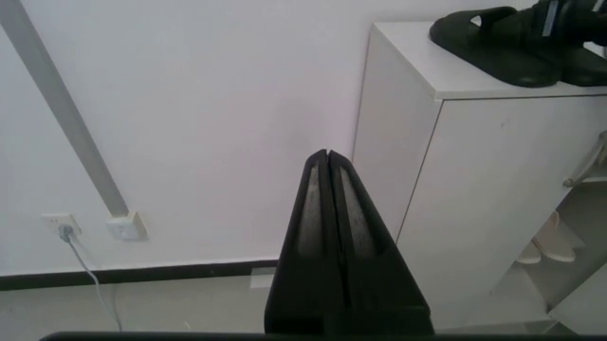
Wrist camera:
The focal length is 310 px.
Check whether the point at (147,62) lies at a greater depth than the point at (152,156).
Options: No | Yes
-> No
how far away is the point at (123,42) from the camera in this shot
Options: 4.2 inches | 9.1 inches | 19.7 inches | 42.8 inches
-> 19.7 inches
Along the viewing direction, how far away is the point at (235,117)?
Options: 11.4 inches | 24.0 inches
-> 24.0 inches
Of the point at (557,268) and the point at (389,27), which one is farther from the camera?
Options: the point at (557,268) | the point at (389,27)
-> the point at (557,268)
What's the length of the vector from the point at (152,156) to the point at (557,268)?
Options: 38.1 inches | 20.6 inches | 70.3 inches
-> 38.1 inches
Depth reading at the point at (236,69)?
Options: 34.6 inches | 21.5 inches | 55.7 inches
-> 21.5 inches
